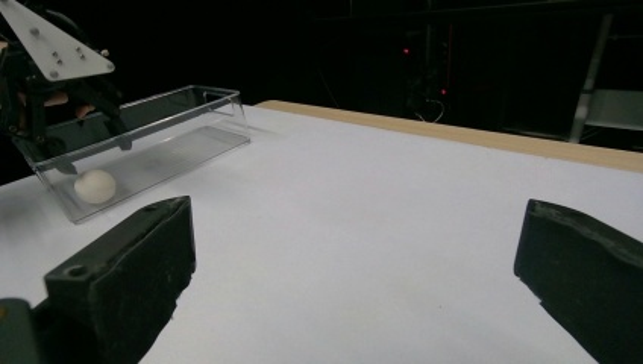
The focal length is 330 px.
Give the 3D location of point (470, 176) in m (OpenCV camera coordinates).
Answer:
(0.157, -0.005, 0.345)

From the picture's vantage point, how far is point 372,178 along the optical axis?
370mm

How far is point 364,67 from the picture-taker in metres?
1.684

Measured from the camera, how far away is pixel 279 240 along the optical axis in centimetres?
29.9

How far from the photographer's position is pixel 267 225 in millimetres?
322

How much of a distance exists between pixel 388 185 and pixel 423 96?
1.523 m

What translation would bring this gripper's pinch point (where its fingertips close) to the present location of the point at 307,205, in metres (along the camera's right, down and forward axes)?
(-0.023, 0.018, 0.229)

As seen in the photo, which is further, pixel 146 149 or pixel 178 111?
pixel 178 111

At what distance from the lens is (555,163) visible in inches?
13.58

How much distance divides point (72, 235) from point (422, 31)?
166.5 centimetres

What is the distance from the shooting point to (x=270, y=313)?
0.230m

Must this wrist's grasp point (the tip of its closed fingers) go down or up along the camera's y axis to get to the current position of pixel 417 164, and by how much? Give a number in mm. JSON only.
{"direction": "up", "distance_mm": 26}

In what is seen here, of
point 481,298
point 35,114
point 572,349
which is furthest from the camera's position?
point 35,114

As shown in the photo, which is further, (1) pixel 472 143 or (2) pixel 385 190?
(1) pixel 472 143

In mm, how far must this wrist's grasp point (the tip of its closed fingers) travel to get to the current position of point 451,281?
159

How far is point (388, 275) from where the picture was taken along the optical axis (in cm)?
24.5

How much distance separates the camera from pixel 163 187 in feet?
1.398

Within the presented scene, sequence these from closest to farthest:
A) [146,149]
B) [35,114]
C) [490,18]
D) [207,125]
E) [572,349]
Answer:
[572,349], [35,114], [146,149], [207,125], [490,18]

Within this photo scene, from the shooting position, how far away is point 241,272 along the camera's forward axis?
0.270m

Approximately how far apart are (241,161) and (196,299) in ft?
0.790

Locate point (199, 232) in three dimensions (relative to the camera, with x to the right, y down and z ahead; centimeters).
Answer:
(-12.1, 5.1, 32.7)

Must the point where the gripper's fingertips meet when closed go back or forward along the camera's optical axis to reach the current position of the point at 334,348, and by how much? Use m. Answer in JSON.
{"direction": "forward", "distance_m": 0.088}

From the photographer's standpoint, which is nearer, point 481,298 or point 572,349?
point 572,349

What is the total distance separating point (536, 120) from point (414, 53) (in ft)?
2.236

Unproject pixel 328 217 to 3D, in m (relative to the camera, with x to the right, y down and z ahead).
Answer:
(0.007, 0.035, 0.318)

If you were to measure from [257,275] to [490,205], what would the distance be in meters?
0.215

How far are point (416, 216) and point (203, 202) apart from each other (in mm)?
233
